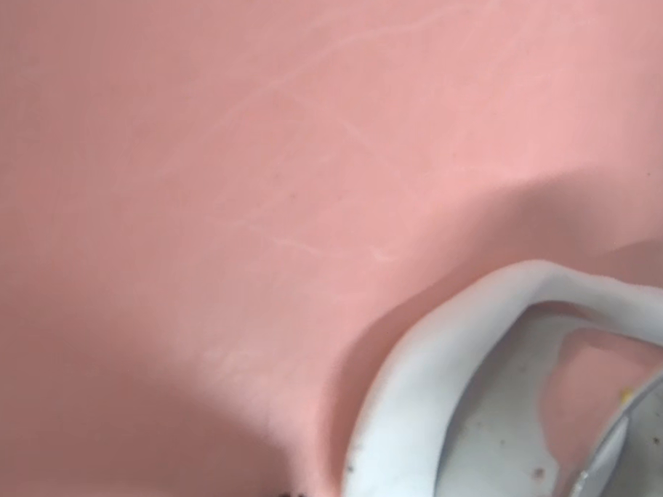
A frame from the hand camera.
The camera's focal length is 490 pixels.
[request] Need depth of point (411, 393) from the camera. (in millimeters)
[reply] 98mm.
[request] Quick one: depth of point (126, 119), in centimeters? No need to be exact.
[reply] 6cm.
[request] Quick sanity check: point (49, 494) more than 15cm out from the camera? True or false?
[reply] False.
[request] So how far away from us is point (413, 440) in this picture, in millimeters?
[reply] 101mm.
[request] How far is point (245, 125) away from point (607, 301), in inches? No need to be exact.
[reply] 4in.
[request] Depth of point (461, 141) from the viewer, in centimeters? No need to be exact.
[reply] 10cm.
